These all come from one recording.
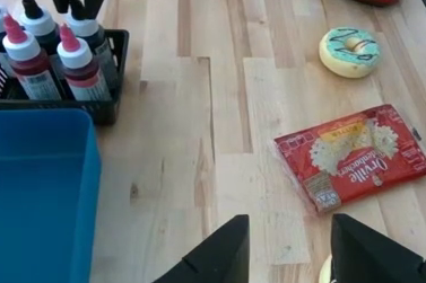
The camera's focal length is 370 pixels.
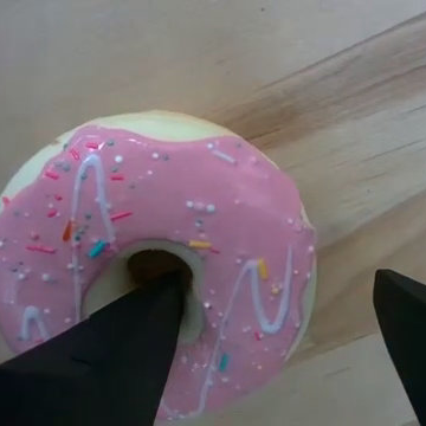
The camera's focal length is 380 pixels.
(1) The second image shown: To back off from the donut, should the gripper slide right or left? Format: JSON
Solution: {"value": "right"}
